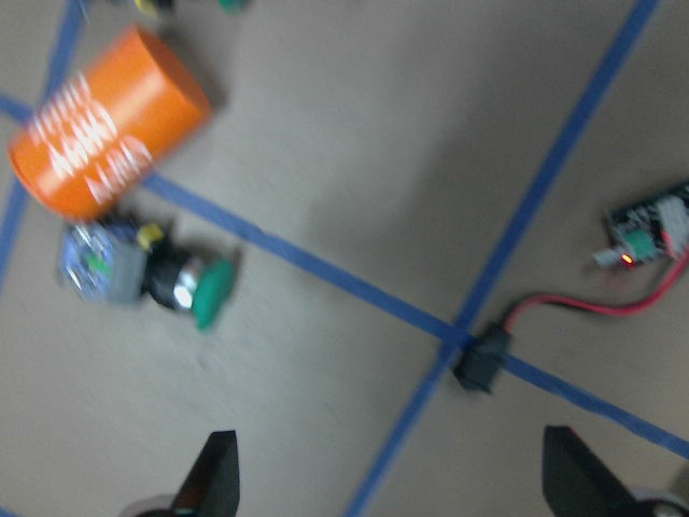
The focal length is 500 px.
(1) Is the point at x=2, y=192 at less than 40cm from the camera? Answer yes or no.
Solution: Yes
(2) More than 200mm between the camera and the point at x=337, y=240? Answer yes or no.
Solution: Yes
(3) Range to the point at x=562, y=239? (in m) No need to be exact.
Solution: 0.27m or so.
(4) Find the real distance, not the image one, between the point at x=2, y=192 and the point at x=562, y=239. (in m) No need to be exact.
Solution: Around 0.31m, point to point.
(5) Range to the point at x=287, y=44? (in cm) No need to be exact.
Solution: 25cm.
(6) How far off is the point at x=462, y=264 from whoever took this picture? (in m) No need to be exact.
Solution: About 0.28m.
